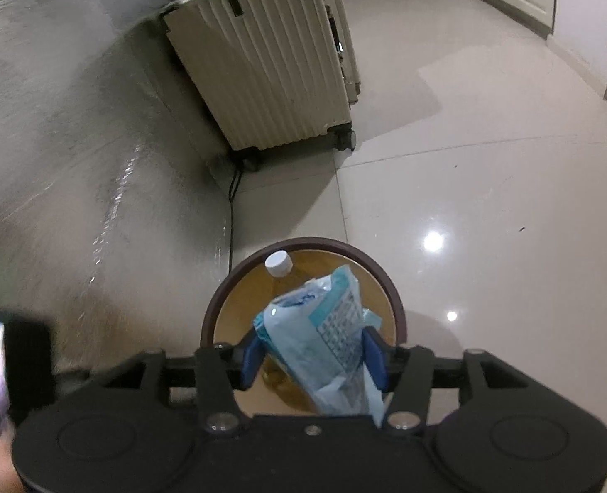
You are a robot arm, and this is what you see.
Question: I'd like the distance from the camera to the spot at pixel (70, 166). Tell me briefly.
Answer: Somewhere near 30.5 centimeters.

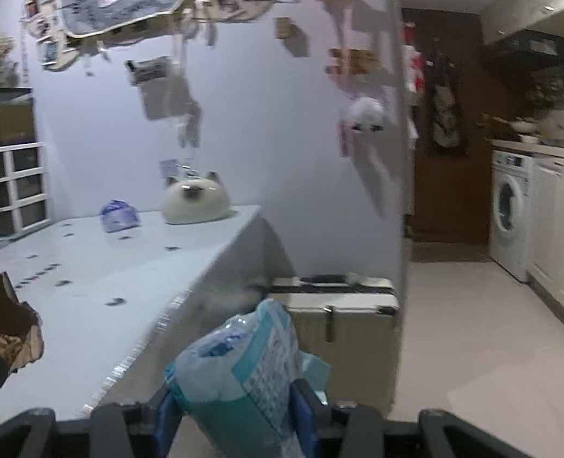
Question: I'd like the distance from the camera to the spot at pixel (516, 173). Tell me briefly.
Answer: Somewhere near 238.5 centimeters.

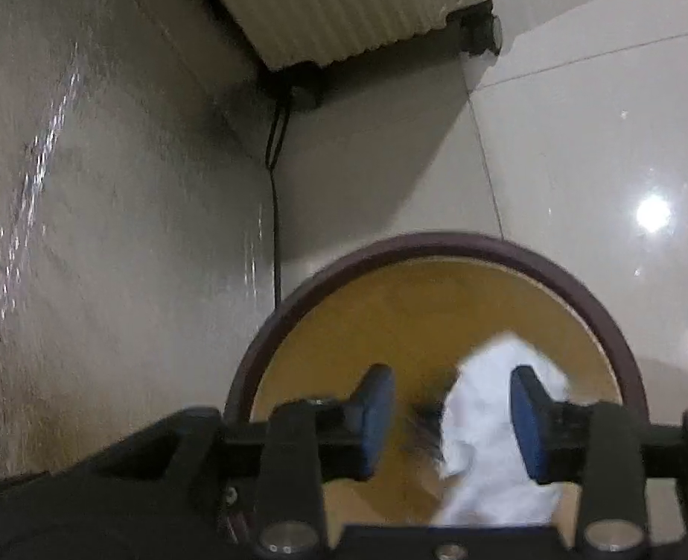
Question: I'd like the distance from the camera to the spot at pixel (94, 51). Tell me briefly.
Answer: Somewhere near 44.5 centimeters.

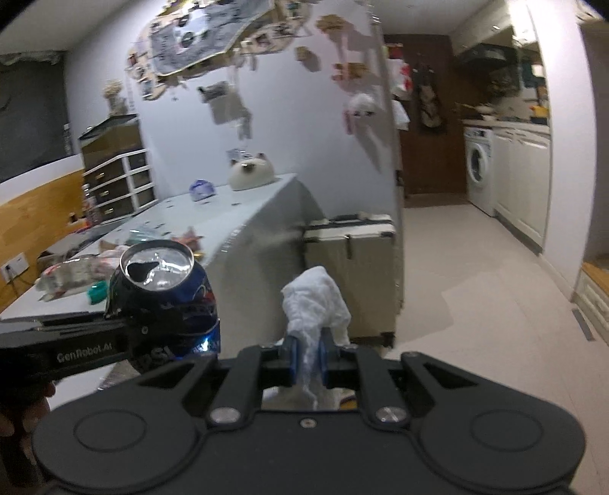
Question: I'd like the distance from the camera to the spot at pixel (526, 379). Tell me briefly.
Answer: Somewhere near 83.2 centimeters.

